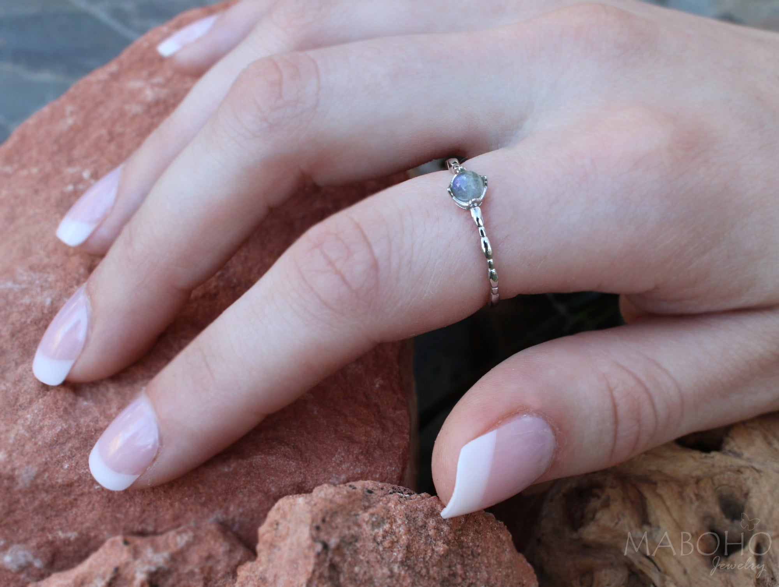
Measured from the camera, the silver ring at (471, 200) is 11 cm away.
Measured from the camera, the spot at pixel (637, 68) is 13 cm away.
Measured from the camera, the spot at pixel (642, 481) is 12 cm away.
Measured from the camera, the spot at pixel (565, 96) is 12 cm away.
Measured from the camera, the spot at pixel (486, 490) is 11 cm away.
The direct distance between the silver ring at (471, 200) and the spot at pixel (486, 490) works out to 3 cm.
